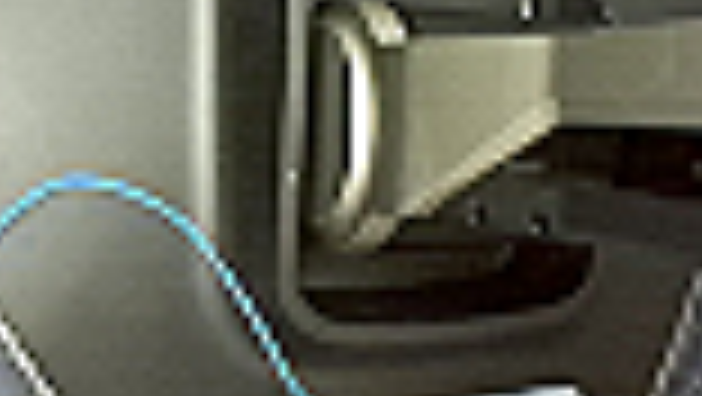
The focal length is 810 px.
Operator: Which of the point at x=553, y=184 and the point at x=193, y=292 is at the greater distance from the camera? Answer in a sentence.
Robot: Of the point at x=553, y=184 and the point at x=193, y=292, the one farther from the camera is the point at x=193, y=292.
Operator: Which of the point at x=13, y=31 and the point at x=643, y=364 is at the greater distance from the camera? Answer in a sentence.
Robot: Of the point at x=13, y=31 and the point at x=643, y=364, the one farther from the camera is the point at x=643, y=364.
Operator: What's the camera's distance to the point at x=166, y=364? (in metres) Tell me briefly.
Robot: The point at x=166, y=364 sits 0.405 metres from the camera.
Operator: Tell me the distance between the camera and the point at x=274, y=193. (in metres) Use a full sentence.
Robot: The distance between the camera and the point at x=274, y=193 comes out to 0.399 metres.
